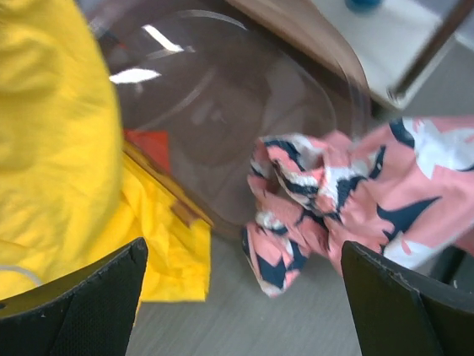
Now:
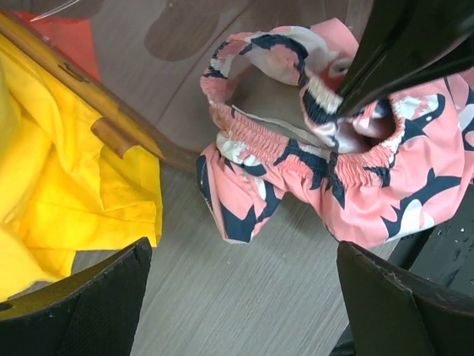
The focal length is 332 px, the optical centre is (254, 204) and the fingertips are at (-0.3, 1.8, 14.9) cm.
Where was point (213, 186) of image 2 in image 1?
[252, 245]
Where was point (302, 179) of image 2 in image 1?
[318, 237]
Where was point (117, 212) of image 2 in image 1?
[176, 271]
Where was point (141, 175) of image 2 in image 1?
[196, 244]
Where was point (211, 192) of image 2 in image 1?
[250, 248]
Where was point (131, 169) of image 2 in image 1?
[190, 238]
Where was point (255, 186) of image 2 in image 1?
[284, 245]
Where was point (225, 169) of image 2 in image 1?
[260, 233]
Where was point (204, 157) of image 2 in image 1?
[245, 227]
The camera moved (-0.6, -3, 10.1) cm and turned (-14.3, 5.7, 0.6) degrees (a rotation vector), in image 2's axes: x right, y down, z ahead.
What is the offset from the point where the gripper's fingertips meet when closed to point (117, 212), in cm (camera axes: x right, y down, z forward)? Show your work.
Same point in image 1: (176, 271)
Lens distortion: small
Without the rotation = (176, 271) rotated by (14.3, -5.7, -0.6) degrees = (142, 189)
Shift in x = 142 − 117 = 25 px
Pixels from centre = 142 − 254 = -112 px
Depth = (focal length × move right − pixels from centre × move ahead) ÷ shift = (332 × (-0.6) − (-112) × 10.1) ÷ 25 = (-199.2 − (-1131.2)) ÷ 25 = 932 ÷ 25 = 37.3 cm
Right of the camera = (x − centre x) × depth ÷ focal length = (117 − 254) × 37.3 ÷ 332 = -15.4 cm
Down from the camera = (y − centre y) × depth ÷ focal length = (212 − 204) × 37.3 ÷ 332 = 0.9 cm
From the fingertips = (right, down, depth) − fingertips = (-15.4, 0.9, 37.3) − (-0.3, 1.8, 14.9) = (-15.1, -0.9, 22.4) cm
Between the fingers? no
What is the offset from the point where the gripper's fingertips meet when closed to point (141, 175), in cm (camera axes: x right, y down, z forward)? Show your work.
Same point in image 1: (196, 244)
Lens distortion: small
Without the rotation = (196, 244) rotated by (14.3, -5.7, -0.6) degrees = (161, 161)
Shift in x = 161 − 141 = 20 px
Pixels from centre = 161 − 254 = -93 px
Depth = (focal length × move right − pixels from centre × move ahead) ÷ shift = (332 × (-0.6) − (-93) × 10.1) ÷ 20 = (-199.2 − (-939.3)) ÷ 20 = 740.1 ÷ 20 = 37.0 cm
Right of the camera = (x − centre x) × depth ÷ focal length = (141 − 254) × 37.0 ÷ 332 = -12.6 cm
Down from the camera = (y − centre y) × depth ÷ focal length = (175 − 204) × 37.0 ÷ 332 = -3.2 cm
From the fingertips = (right, down, depth) − fingertips = (-12.6, -3.2, 37.0) − (-0.3, 1.8, 14.9) = (-12.3, -5.0, 22.1) cm
Between the fingers? no
